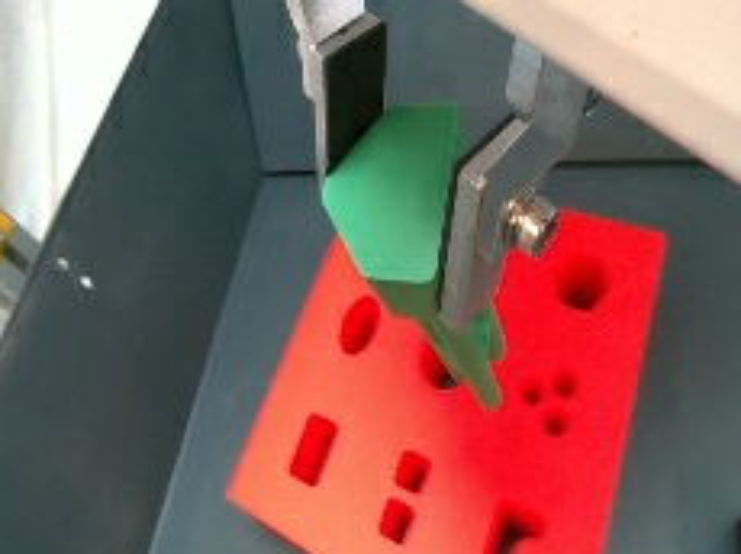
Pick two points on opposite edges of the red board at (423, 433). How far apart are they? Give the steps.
True size ≈ 22.8 cm
Endpoints: (270, 402), (617, 474)
Size in pixels = sqrt((617 - 270)^2 + (474 - 402)^2) = 354 px
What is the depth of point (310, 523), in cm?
32.4
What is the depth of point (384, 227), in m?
0.14
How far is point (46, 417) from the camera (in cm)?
35.1
